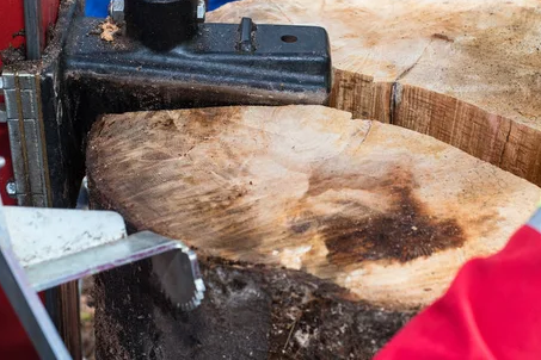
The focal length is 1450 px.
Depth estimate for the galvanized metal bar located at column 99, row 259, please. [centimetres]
174.5
